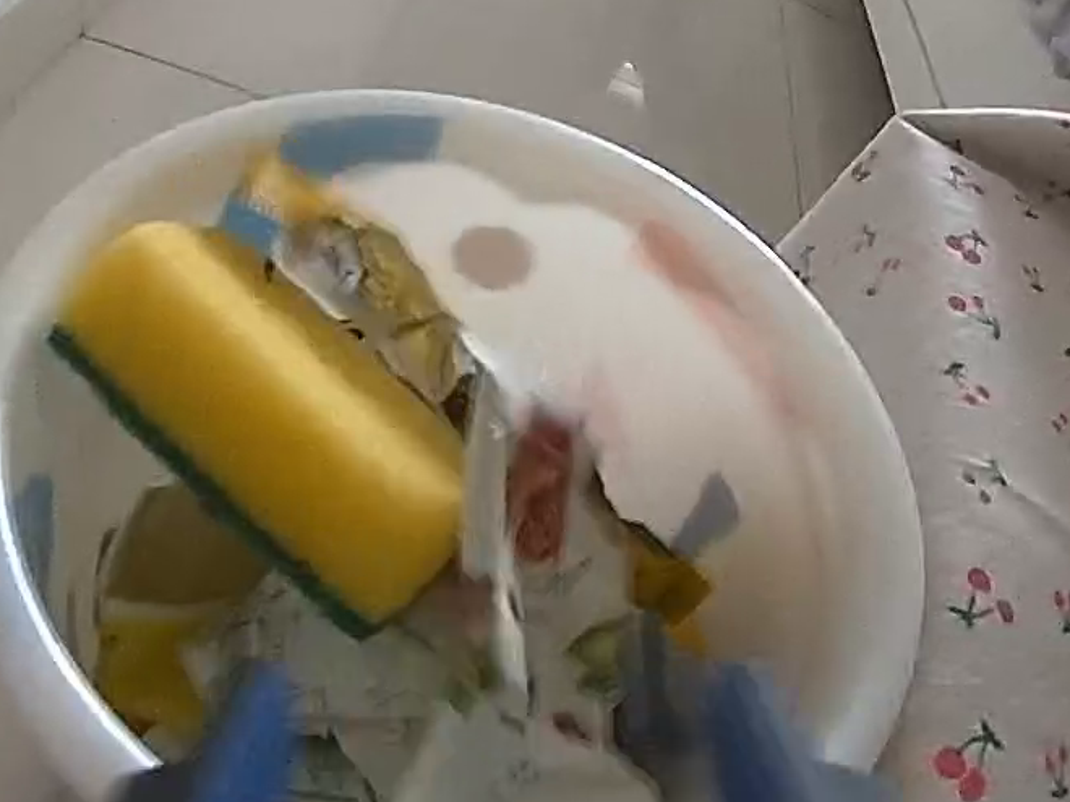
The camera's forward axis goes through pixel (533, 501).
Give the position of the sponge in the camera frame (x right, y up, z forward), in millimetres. (-49, 13, 173)
